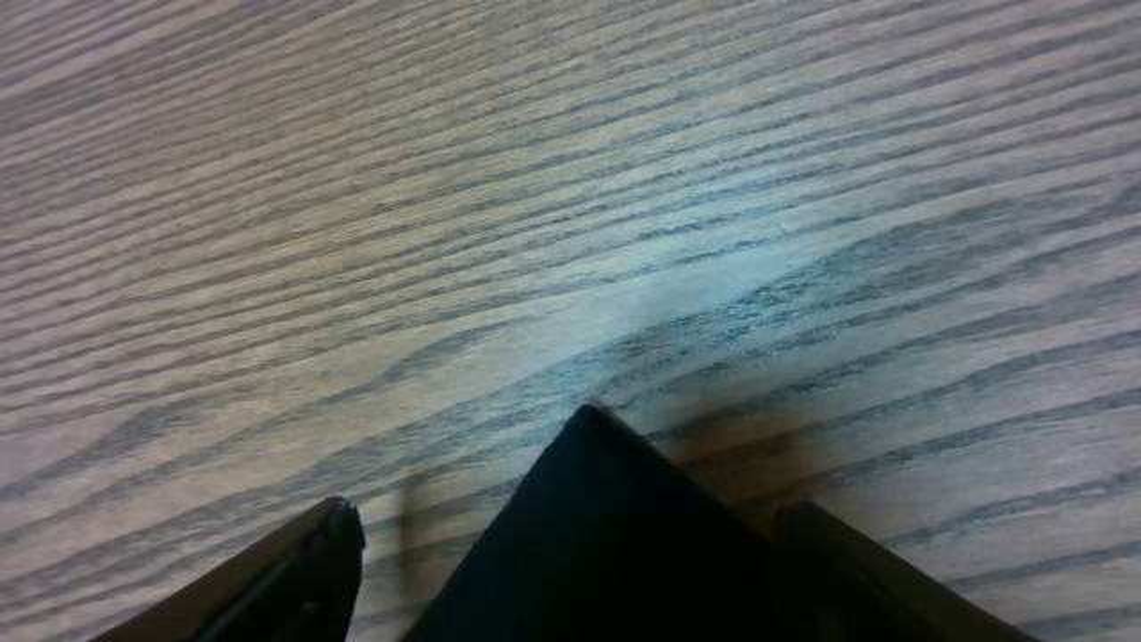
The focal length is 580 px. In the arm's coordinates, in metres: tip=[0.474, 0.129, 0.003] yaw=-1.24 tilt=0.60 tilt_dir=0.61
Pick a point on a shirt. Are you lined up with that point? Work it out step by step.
Shirt: pixel (598, 537)
Where the gripper would land if lowered straight down: (572, 521)
Offset right in the picture ≈ 0.004 m
Offset up in the picture ≈ -0.003 m
Picture right, in the arm's axes = (cos(yaw), sin(yaw)) = (cos(-1.24), sin(-1.24)) = (0.325, -0.946)
Picture up, in the arm's axes = (-sin(yaw), cos(yaw)) = (0.946, 0.325)
Move = offset right · picture right + offset up · picture up = 0.004 · (0.325, -0.946) + (-0.003) · (0.946, 0.325) = (-0.002, -0.005) m
Target = tip + move = (0.474, 0.129) + (-0.002, -0.005) = (0.472, 0.124) m
Distance to move = √((-0.002)² + (-0.005)²) = 0.005 m
Lined up (within 0.02 m)? 0.005 < 0.02, so yes
